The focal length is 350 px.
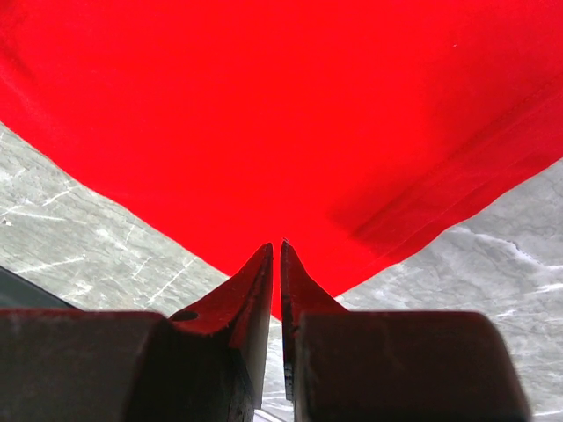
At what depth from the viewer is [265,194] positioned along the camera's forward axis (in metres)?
0.177

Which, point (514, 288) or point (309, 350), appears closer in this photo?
point (309, 350)

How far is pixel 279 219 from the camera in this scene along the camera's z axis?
0.186 metres

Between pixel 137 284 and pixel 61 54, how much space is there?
172mm

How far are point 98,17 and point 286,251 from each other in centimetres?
11.7

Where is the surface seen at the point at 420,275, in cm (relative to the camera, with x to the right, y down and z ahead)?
(7.5, 3.7, 19.4)

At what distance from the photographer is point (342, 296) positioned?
22.2 centimetres

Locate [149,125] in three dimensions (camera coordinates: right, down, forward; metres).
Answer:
(-0.065, -0.040, 0.162)

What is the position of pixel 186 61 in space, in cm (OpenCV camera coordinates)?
(-4.0, -5.9, 13.7)

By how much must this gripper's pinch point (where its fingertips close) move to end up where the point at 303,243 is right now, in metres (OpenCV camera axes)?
(0.014, 0.001, 0.046)

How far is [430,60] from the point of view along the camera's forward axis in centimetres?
12.0

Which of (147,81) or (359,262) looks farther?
(359,262)

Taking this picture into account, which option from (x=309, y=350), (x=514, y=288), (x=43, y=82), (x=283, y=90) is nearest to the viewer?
(x=309, y=350)

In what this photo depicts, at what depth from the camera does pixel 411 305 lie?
0.213 meters

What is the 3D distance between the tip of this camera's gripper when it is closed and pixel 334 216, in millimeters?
43

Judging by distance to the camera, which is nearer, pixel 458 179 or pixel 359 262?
pixel 458 179

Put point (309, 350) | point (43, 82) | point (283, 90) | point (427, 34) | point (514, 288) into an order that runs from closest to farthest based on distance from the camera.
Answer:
point (309, 350) → point (427, 34) → point (283, 90) → point (43, 82) → point (514, 288)

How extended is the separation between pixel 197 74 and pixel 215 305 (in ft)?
0.324

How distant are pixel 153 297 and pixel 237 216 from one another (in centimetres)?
13.1

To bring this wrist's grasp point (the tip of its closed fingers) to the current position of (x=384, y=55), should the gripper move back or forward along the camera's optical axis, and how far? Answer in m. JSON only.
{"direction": "back", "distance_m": 0.027}

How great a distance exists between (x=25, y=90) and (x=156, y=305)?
17.9cm

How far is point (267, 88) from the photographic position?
13.8cm

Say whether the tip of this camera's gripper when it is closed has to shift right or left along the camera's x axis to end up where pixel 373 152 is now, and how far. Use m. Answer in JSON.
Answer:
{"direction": "right", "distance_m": 0.042}

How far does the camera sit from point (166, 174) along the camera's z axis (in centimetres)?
18.1

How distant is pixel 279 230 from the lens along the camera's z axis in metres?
0.192

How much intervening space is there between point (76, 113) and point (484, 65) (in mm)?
177

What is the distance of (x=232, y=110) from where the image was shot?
5.84 inches
